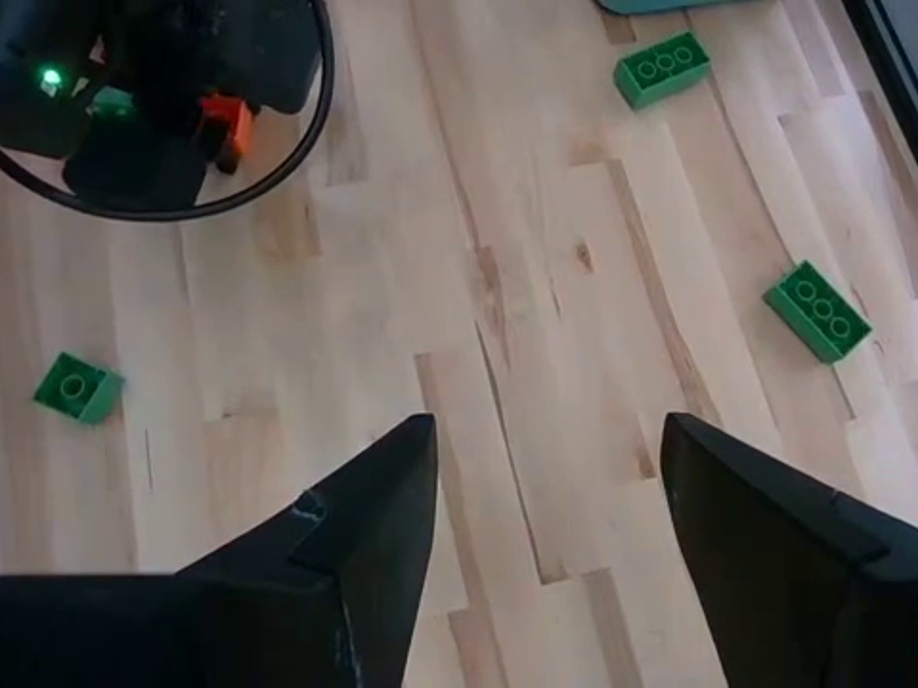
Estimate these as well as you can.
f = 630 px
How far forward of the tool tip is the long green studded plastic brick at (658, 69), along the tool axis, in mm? 395 mm.
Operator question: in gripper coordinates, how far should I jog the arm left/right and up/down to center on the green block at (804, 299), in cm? Right by 18.6 cm; down by 6.4 cm.
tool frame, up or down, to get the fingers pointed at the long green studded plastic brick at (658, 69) Up.
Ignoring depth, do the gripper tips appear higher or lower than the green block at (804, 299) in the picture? Lower.
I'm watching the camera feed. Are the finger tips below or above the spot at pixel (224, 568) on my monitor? Above.
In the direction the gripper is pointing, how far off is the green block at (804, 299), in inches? 11.8 in.
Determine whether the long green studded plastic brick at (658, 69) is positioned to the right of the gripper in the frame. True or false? True.
